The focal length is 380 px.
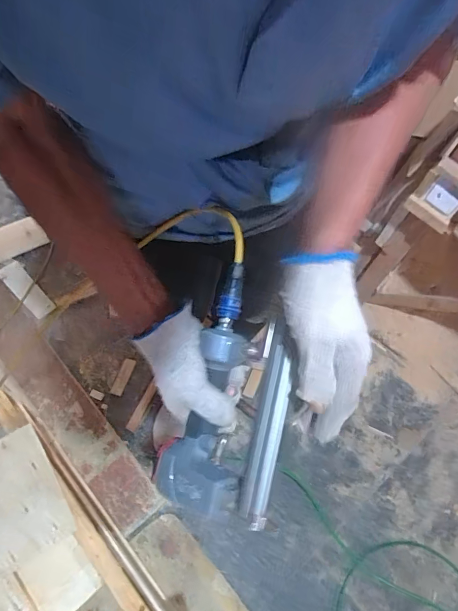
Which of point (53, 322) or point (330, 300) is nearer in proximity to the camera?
point (330, 300)

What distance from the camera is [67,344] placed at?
1257mm

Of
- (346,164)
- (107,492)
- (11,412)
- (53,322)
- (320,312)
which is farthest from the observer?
(53,322)

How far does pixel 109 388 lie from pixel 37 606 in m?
0.617

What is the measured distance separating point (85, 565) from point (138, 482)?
0.345 meters

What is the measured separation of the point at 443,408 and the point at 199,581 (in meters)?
0.919

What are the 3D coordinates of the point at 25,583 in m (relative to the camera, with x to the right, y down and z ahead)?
(-0.392, 0.534, 0.660)

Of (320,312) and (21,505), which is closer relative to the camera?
(320,312)

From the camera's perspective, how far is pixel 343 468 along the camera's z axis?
1.130m

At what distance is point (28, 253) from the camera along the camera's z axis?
1.409 meters

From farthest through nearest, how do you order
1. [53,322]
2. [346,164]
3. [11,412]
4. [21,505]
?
1. [53,322]
2. [11,412]
3. [21,505]
4. [346,164]

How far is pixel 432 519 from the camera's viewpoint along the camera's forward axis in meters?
1.077

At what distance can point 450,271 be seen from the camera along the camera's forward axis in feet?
4.447

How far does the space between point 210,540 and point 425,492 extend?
25.74 inches

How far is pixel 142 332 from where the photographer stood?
388 mm

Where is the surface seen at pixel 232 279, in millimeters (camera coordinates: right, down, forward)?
(2, -26, 429)

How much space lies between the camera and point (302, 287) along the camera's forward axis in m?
0.321

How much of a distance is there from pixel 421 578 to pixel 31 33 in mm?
1340

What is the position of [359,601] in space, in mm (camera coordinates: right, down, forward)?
(341, 786, 951)

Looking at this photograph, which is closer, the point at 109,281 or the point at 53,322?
the point at 109,281

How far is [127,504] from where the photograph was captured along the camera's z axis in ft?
3.293

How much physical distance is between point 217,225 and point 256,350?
0.214 metres

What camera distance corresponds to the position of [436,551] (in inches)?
40.52
